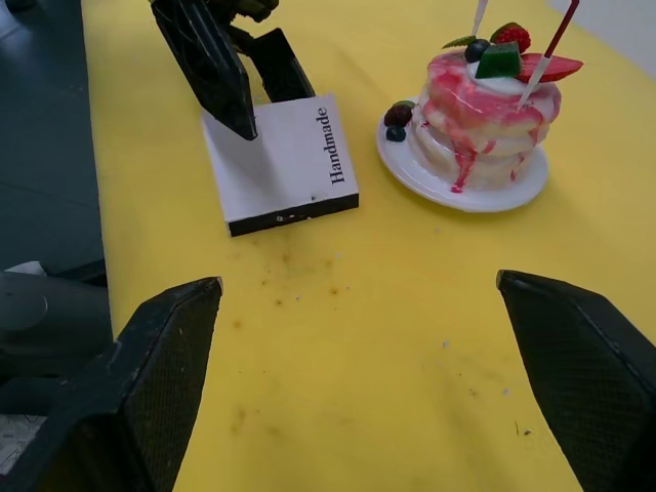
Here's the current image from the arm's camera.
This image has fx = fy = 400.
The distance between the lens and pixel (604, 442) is 6.5 cm.
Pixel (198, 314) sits 8.6 cm from the camera.
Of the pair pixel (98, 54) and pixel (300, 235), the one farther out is pixel (98, 54).
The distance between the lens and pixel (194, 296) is 8.6 cm.
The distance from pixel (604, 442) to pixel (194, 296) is 8.0 cm.
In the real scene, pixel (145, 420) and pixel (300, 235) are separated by 18.7 cm, point to point.
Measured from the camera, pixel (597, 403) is 6.7 cm away.
